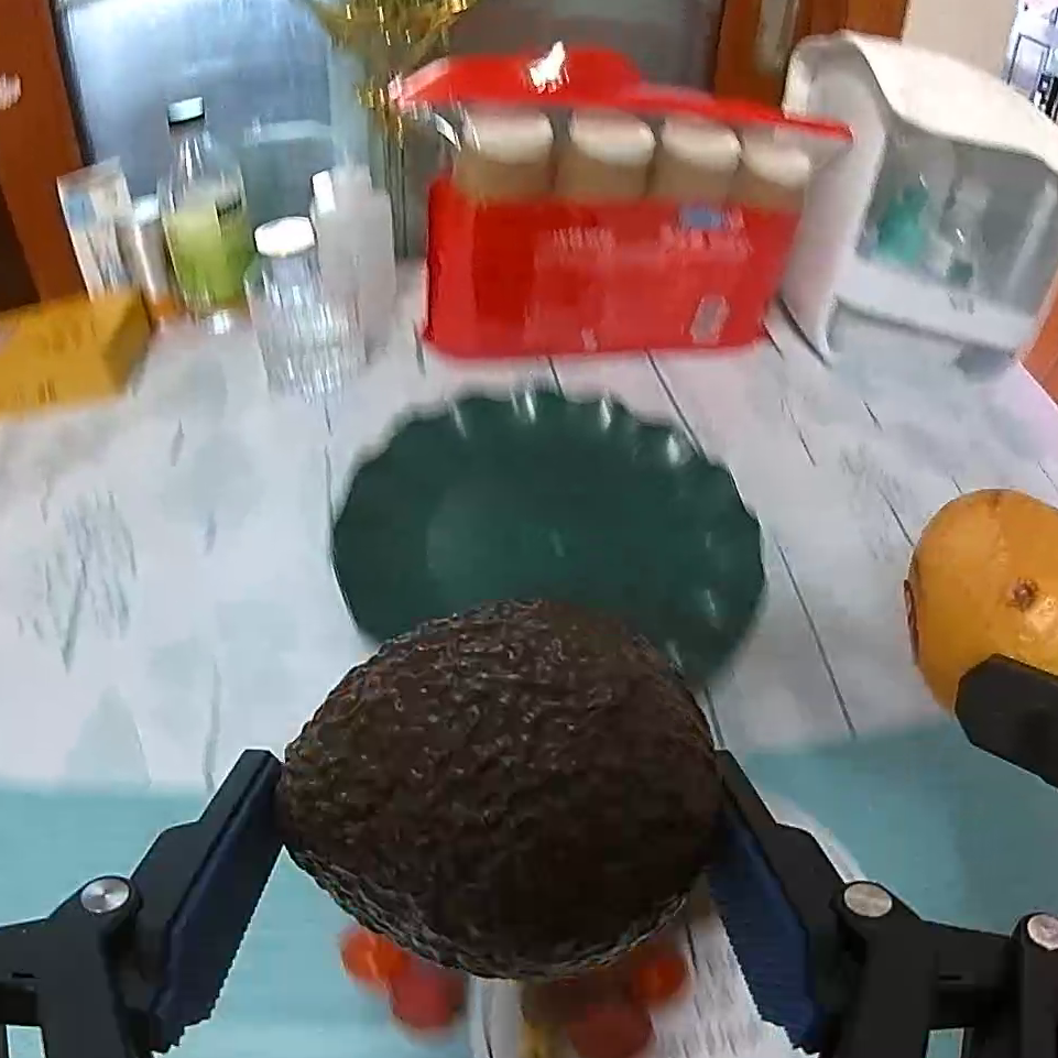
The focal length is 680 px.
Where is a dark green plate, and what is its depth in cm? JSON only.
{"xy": [526, 494], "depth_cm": 40.7}
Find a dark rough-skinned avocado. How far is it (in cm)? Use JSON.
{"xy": [502, 793], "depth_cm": 7.9}
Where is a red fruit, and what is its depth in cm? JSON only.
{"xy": [612, 1032], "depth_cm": 21.8}
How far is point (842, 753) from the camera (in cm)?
31.6
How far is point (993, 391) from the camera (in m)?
0.532
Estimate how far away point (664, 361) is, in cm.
50.8
